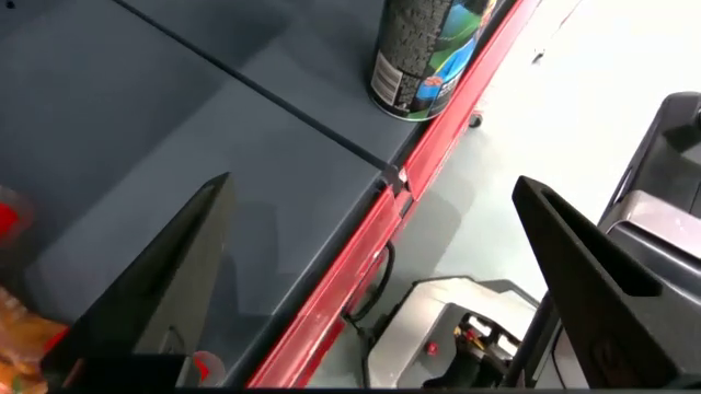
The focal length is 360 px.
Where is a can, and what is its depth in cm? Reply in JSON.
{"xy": [429, 27], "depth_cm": 19.9}
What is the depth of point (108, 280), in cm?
20.9
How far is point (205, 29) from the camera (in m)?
0.292
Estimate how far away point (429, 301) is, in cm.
95.3
